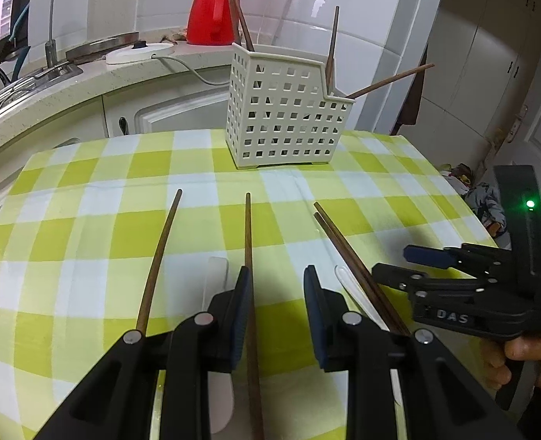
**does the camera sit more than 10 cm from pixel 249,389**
Yes.

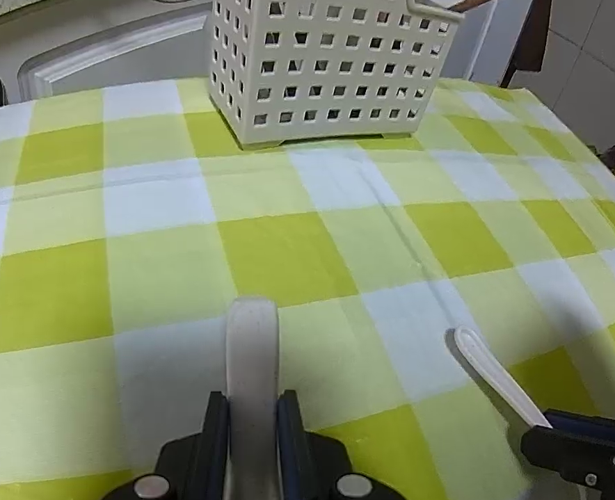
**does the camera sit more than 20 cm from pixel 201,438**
No.

